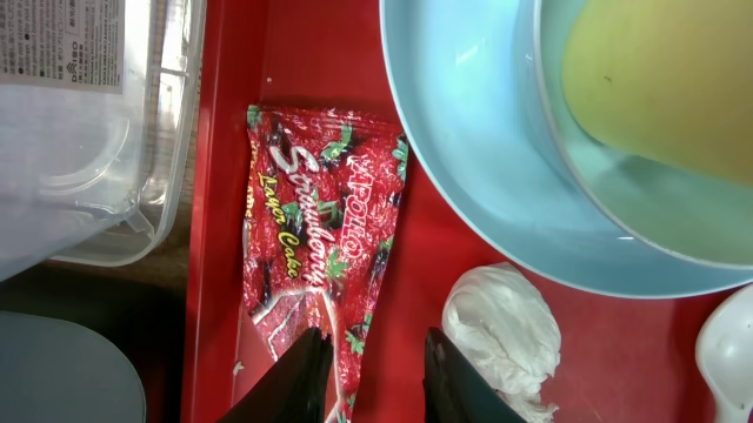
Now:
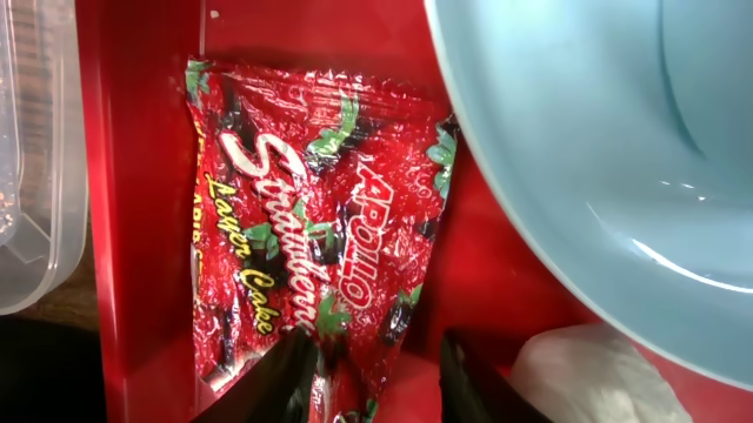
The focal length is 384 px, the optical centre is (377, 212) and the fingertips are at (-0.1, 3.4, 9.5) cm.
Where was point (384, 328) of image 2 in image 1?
[372, 266]
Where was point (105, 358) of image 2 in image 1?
[189, 294]
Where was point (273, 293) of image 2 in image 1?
[298, 249]
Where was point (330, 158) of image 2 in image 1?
[334, 159]
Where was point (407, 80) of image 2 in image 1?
[379, 113]
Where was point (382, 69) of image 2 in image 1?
[365, 108]
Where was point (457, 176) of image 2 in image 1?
[410, 172]
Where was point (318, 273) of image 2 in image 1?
[326, 236]
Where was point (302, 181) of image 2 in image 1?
[317, 176]
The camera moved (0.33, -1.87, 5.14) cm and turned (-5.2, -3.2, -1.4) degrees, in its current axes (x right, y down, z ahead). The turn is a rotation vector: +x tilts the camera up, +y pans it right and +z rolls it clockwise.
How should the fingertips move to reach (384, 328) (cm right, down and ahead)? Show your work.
Same point in image 1: (372, 266)
Lens distortion: small
Corrected for the turn = (372, 266) rotated by (5.2, 3.2, 1.4) degrees = (393, 231)
Parallax in y = 231 - 328 = -97 px
Pixels from centre = 231 - 212 = 19 px
Depth = (focal length × move down - pixels from centre × move ahead) / parallax = (384 × (-1.87) - 19 × 5.14) / (-97) = (-718.08 - 97.66) / (-97) = -815.74 / (-97) = 8.4 cm
Right of the camera = (x - centre x) × depth / focal length = (384 - 377) × 8.4 / 384 = 0.2 cm
Down from the camera = (y - centre y) × depth / focal length = (328 - 212) × 8.4 / 384 = 2.5 cm
Offset = (right, down, depth) - fingertips = (0.2, 2.5, 8.4) - (-0.1, 3.4, 9.5) = (0.3, -0.9, -1.1) cm
Is that point where the fingertips would close? maybe
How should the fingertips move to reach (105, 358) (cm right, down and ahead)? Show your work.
Same point in image 1: (189, 294)
Lens distortion: small
Corrected for the turn = (189, 294) rotated by (5.2, 3.2, 1.4) degrees = (216, 252)
Parallax in x = 216 - 105 = 111 px
Pixels from centre = 216 - 377 = -161 px
Depth = (focal length × move right - pixels from centre × move ahead) / parallax = (384 × 0.33 - (-161) × 5.14) / 111 = (126.72 - (-827.54)) / 111 = 954.26 / 111 = 8.6 cm
Right of the camera = (x - centre x) × depth / focal length = (105 - 377) × 8.6 / 384 = -6.1 cm
Down from the camera = (y - centre y) × depth / focal length = (358 - 212) × 8.6 / 384 = 3.3 cm
Offset = (right, down, depth) - fingertips = (-6.1, 3.3, 8.6) - (-0.1, 3.4, 9.5) = (-6.0, -0.1, -0.9) cm
Is that point where the fingertips would close? no
